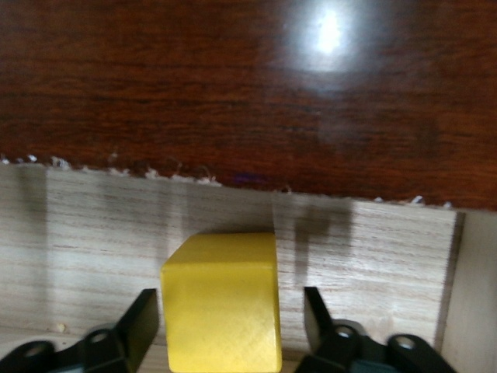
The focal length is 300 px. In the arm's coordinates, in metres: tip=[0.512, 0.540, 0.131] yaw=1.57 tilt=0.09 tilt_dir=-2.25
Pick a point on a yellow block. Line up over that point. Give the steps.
Yellow block: pixel (220, 279)
Going straight down, the gripper lands at: (230, 297)
Error right in the image ≈ 0.000 m
Error up in the image ≈ 0.023 m
Image right, in the arm's axes = (cos(yaw), sin(yaw)) = (cos(1.57), sin(1.57)) = (0.001, 1.000)
Image up, in the arm's axes = (-sin(yaw), cos(yaw)) = (-1.000, 0.001)
Move = error right * image right + error up * image up = 0.000 * (0.001, 1.000) + 0.023 * (-1.000, 0.001) = (-0.023, 0.000) m
Goal = tip + move = (0.512, 0.540) + (-0.023, 0.000) = (0.489, 0.540) m
Length of the move = sqrt((-0.023)^2 + 0.000^2) = 0.023 m
Lined up to begin with (within 0.02 m)? 0.023 >= 0.02, so no
